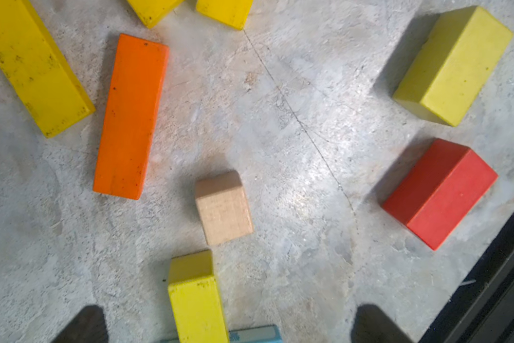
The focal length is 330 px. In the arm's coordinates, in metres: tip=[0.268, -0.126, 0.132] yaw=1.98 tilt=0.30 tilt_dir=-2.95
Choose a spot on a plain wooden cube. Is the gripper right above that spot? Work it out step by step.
Plain wooden cube: pixel (224, 207)
Where the gripper would land: (219, 192)
Offset right in the image ≈ 0.002 m
Offset up in the image ≈ -0.007 m
Image right, in the arm's axes = (cos(yaw), sin(yaw)) = (cos(1.98), sin(1.98)) = (-0.398, 0.917)
Image up, in the arm's axes = (-sin(yaw), cos(yaw)) = (-0.917, -0.398)
Move = offset right × image right + offset up × image up = 0.002 × (-0.398, 0.917) + (-0.007) × (-0.917, -0.398) = (0.006, 0.005) m
Target = tip + move = (0.268, -0.126) + (0.006, 0.005) = (0.274, -0.121) m
Length of the move = √(0.006² + 0.005²) = 0.008 m
Lined up (within 0.02 m)? 0.008 < 0.02, so yes
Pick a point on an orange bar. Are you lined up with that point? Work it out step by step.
Orange bar: pixel (130, 116)
Where the gripper would land: (219, 192)
Offset right in the image ≈ -0.050 m
Offset up in the image ≈ 0.040 m
Image right, in the arm's axes = (cos(yaw), sin(yaw)) = (cos(1.98), sin(1.98)) = (-0.398, 0.917)
Image up, in the arm's axes = (-sin(yaw), cos(yaw)) = (-0.917, -0.398)
Move = offset right × image right + offset up × image up = -0.050 × (-0.398, 0.917) + 0.040 × (-0.917, -0.398) = (-0.017, -0.062) m
Target = tip + move = (0.268, -0.126) + (-0.017, -0.062) = (0.251, -0.188) m
Length of the move = √((-0.017)² + (-0.062)²) = 0.064 m
Lined up (within 0.02 m)? 0.064 ≥ 0.02, so no
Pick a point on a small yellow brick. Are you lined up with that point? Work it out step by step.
Small yellow brick: pixel (198, 311)
Where the gripper would land: (219, 192)
Offset right in the image ≈ -0.014 m
Offset up in the image ≈ -0.069 m
Image right, in the arm's axes = (cos(yaw), sin(yaw)) = (cos(1.98), sin(1.98)) = (-0.398, 0.917)
Image up, in the arm's axes = (-sin(yaw), cos(yaw)) = (-0.917, -0.398)
Move = offset right × image right + offset up × image up = -0.014 × (-0.398, 0.917) + (-0.069) × (-0.917, -0.398) = (0.069, 0.015) m
Target = tip + move = (0.268, -0.126) + (0.069, 0.015) = (0.337, -0.111) m
Length of the move = √(0.069² + 0.015²) = 0.071 m
Lined up (within 0.02 m)? 0.071 ≥ 0.02, so no
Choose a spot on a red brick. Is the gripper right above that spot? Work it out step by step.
Red brick: pixel (439, 192)
Where the gripper would land: (219, 192)
Offset right in the image ≈ 0.134 m
Offset up in the image ≈ -0.005 m
Image right, in the arm's axes = (cos(yaw), sin(yaw)) = (cos(1.98), sin(1.98)) = (-0.398, 0.917)
Image up, in the arm's axes = (-sin(yaw), cos(yaw)) = (-0.917, -0.398)
Move = offset right × image right + offset up × image up = 0.134 × (-0.398, 0.917) + (-0.005) × (-0.917, -0.398) = (-0.049, 0.125) m
Target = tip + move = (0.268, -0.126) + (-0.049, 0.125) = (0.219, -0.001) m
Length of the move = √((-0.049)² + 0.125²) = 0.134 m
Lined up (within 0.02 m)? 0.134 ≥ 0.02, so no
